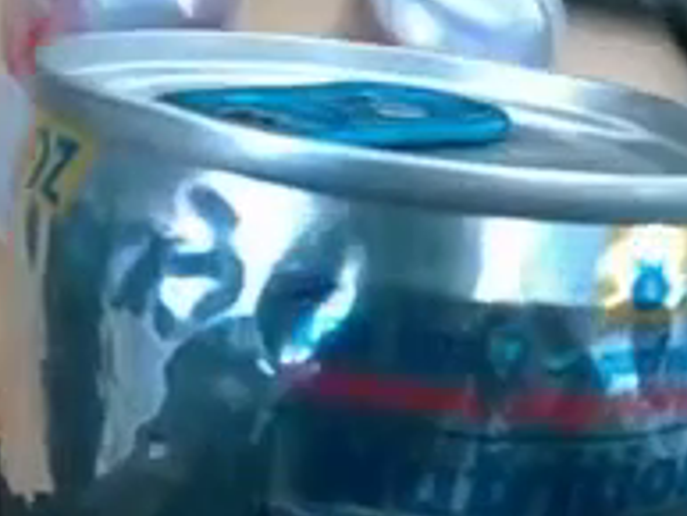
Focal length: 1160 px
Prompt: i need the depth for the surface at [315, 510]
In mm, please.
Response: Approximately 68mm.

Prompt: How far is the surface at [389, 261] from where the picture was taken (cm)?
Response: 6.6cm from the camera.

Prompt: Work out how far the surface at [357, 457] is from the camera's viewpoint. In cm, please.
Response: 6.8cm from the camera.

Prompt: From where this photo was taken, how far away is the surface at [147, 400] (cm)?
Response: Somewhere near 7.0cm.

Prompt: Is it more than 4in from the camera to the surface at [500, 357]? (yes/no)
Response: No

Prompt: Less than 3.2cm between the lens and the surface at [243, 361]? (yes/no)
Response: No

